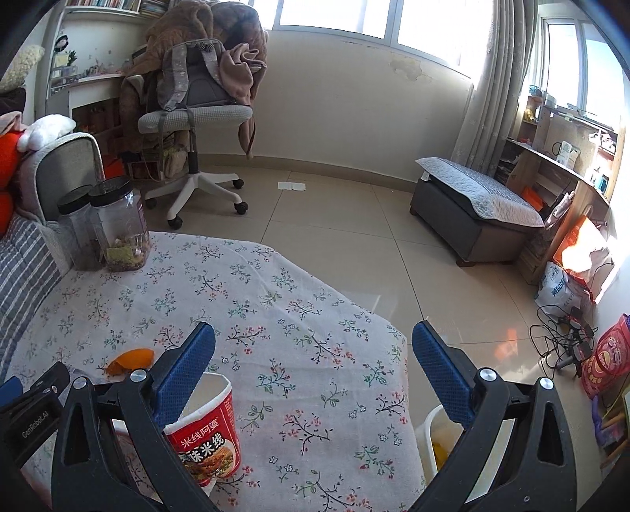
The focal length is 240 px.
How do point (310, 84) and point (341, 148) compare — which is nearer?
point (310, 84)

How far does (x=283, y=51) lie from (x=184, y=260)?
5.226 feet

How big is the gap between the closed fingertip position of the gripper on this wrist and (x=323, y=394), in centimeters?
18.3

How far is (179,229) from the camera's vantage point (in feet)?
3.10

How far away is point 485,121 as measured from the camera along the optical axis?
1.12 meters

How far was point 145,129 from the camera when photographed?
2.102 feet

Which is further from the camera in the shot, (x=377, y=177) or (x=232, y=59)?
(x=377, y=177)

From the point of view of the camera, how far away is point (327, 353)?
31.0 cm

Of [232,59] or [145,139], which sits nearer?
[232,59]

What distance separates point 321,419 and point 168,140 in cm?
161.6

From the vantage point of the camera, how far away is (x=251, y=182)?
143.7 cm

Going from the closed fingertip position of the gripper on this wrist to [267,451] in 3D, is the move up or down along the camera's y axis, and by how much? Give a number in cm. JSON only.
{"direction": "down", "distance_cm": 17.1}

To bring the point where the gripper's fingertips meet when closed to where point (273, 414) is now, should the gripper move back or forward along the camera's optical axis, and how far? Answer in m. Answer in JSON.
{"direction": "forward", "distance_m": 0.103}

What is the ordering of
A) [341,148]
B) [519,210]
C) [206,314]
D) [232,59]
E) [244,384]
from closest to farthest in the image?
1. [244,384]
2. [206,314]
3. [232,59]
4. [519,210]
5. [341,148]

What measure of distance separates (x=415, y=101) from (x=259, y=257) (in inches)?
64.11

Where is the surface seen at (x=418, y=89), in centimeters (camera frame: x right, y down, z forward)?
(72.2, -117.4, 128.9)

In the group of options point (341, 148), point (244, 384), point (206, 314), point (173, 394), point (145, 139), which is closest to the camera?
point (173, 394)

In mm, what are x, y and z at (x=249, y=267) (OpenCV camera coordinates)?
(-119, 17, 432)

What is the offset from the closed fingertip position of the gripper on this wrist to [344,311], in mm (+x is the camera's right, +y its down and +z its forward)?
(47, 52, 264)

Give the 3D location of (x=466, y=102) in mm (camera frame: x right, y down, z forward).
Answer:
(1024, -1047, 1149)

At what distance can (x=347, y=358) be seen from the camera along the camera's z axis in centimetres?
30.4

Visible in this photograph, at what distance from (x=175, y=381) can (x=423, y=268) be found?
3.418ft

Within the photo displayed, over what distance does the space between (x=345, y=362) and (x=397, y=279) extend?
2.164 ft

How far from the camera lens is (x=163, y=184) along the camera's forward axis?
1.33 m

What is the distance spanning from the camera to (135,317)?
0.30 metres

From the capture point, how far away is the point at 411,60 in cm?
115.9

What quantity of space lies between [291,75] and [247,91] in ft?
2.42
